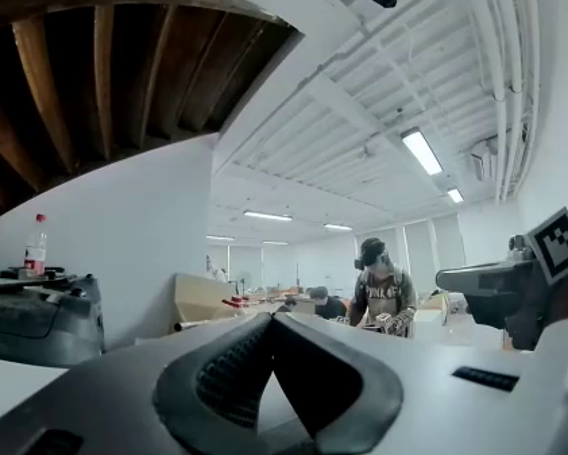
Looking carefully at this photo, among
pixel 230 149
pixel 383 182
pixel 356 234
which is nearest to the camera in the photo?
pixel 230 149

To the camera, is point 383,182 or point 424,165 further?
point 383,182

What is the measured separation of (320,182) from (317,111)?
5.569ft

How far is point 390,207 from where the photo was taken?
4797mm

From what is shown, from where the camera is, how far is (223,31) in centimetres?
80.2

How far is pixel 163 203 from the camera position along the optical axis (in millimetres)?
1478

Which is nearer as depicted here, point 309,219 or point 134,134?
point 134,134

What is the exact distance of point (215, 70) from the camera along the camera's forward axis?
1.05m

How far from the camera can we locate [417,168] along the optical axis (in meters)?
2.42

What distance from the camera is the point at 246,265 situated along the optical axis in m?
5.17

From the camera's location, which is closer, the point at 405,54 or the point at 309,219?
the point at 405,54

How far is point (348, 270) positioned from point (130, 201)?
4.45 m

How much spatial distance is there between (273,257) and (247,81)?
4.48 metres

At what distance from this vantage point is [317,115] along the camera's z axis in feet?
6.06

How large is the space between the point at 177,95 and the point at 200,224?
3.449 ft

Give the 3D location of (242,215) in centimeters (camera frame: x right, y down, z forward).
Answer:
(-90.1, -25.9, 430.4)

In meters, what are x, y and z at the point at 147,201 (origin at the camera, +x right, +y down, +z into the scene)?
(-1.060, -0.190, 1.384)

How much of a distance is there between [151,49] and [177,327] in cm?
123.6

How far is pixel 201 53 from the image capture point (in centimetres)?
79.7

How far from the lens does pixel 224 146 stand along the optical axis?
1867mm

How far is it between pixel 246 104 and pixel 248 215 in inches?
114.63

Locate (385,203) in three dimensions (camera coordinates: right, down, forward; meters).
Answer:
(2.372, -0.546, 4.502)

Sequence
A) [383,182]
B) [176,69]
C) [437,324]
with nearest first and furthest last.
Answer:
[176,69] < [437,324] < [383,182]
